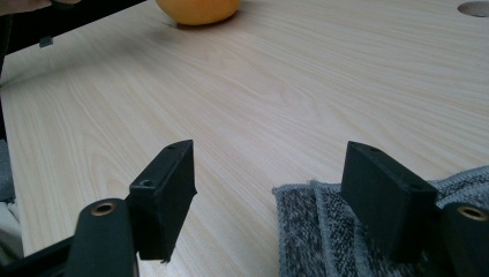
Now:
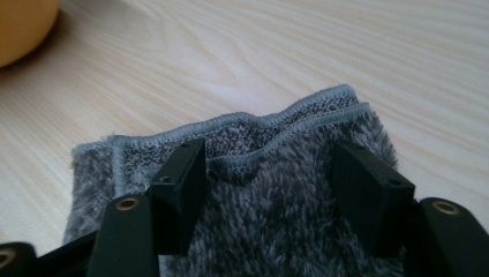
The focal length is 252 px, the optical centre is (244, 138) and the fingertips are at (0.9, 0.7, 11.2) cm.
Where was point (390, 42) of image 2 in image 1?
out of view
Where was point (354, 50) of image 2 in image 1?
out of view
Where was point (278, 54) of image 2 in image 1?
[420, 135]
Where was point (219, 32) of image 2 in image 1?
[363, 113]
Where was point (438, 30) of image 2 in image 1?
out of view
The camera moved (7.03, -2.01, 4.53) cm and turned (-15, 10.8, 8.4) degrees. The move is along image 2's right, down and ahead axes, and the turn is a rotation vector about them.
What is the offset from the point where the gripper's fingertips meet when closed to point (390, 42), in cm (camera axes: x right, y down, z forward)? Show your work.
In image 1: out of view, so can't triangulate
Depth ≈ 15.2 cm
Right of the camera = (x - centre x) * depth / focal length = (390 - 244) * 15.2 / 252 = 8.8 cm
Down from the camera = (y - centre y) * depth / focal length = (42 - 138) * 15.2 / 252 = -5.8 cm
From the fingertips = (right, down, depth) - fingertips = (8.8, -5.8, 15.2) - (0.9, 0.7, 11.2) = (7.9, -6.5, 4.0) cm
Between the fingers? no
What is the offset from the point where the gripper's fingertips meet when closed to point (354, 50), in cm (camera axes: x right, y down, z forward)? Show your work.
In image 1: out of view, so can't triangulate
Depth ≈ 15.1 cm
Right of the camera = (x - centre x) * depth / focal length = (354 - 244) * 15.1 / 252 = 6.6 cm
Down from the camera = (y - centre y) * depth / focal length = (50 - 138) * 15.1 / 252 = -5.3 cm
From the fingertips = (right, down, depth) - fingertips = (6.6, -5.3, 15.1) - (0.9, 0.7, 11.2) = (5.7, -6.0, 3.9) cm
Between the fingers? no
